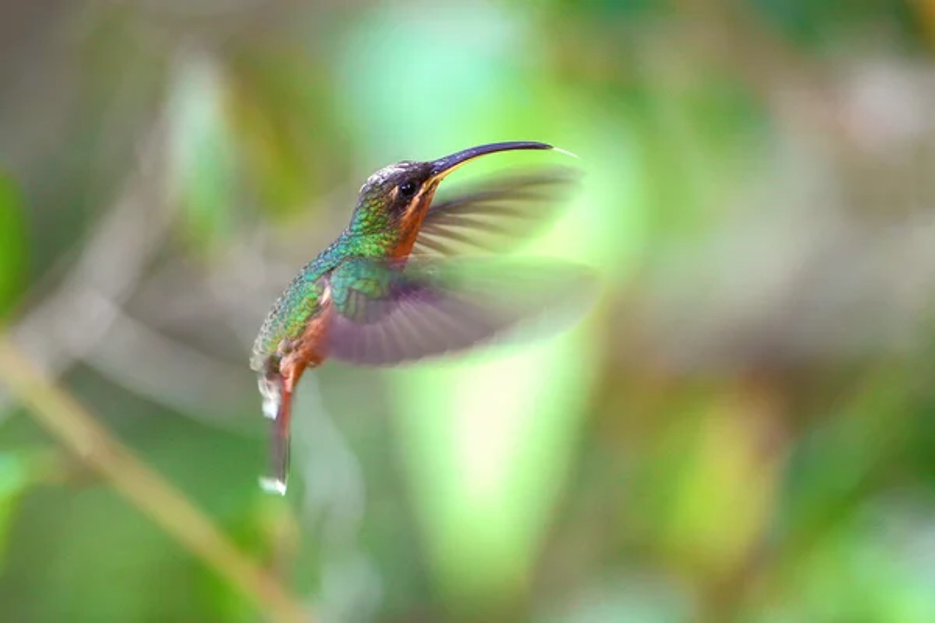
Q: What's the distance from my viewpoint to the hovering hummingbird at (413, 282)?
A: 0.525 metres.
